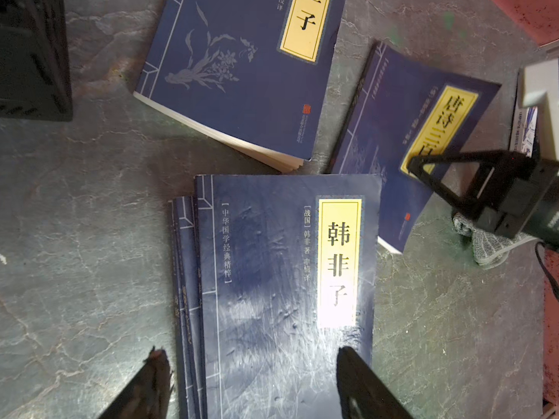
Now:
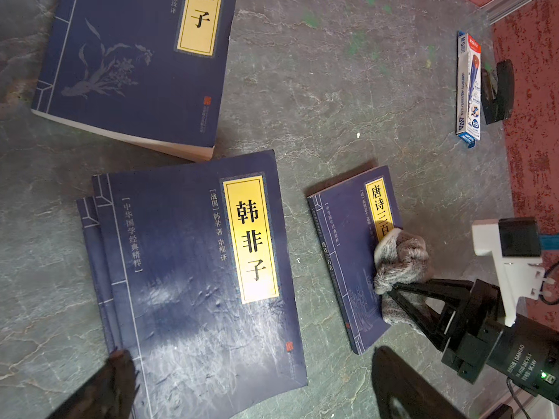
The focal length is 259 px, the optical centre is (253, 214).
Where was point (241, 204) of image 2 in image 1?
[333, 225]
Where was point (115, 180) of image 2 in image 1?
[218, 183]
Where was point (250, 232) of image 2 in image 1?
[337, 255]
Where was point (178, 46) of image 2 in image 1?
[282, 47]
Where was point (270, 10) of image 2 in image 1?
[360, 20]
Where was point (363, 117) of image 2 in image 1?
hidden
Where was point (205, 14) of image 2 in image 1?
[311, 17]
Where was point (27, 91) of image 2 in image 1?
[128, 70]
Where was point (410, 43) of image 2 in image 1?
[477, 74]
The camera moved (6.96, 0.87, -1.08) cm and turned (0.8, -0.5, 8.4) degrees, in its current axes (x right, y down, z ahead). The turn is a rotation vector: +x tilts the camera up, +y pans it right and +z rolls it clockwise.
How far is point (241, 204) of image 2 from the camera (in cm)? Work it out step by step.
Same point in image 1: (333, 225)
Lens distortion: small
With the camera's turn undone = (333, 225) rotated by (-0.8, 0.5, -8.4) degrees = (337, 217)
Disparity in x = 337 − 241 = 96 px
Pixels from centre = 337 − 253 = 84 px
Depth = (focal length × move right − pixels from centre × move ahead) ÷ disparity = (259 × 6.96 − 84 × (-1.08)) ÷ 96 = (1802.64 − (-90.72)) ÷ 96 = 1893.36 ÷ 96 = 19.7 cm
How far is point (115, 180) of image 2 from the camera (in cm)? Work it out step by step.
Same point in image 1: (218, 183)
Lens distortion: small
With the camera's turn undone = (218, 183) rotated by (-0.8, 0.5, -8.4) degrees = (216, 192)
Disparity in x = 216 − 115 = 101 px
Pixels from centre = 216 − 253 = -37 px
Depth = (focal length × move right − pixels from centre × move ahead) ÷ disparity = (259 × 6.96 − (-37) × (-1.08)) ÷ 101 = (1802.64 − 39.96) ÷ 101 = 1762.68 ÷ 101 = 17.5 cm
